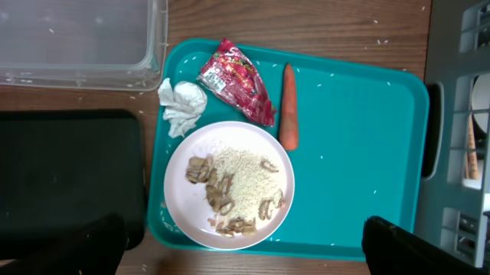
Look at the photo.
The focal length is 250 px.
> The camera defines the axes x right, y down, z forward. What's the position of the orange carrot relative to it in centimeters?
6.1, -1.3, 35.6
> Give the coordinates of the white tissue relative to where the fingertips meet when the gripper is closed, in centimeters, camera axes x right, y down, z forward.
-8.1, -8.5, 23.8
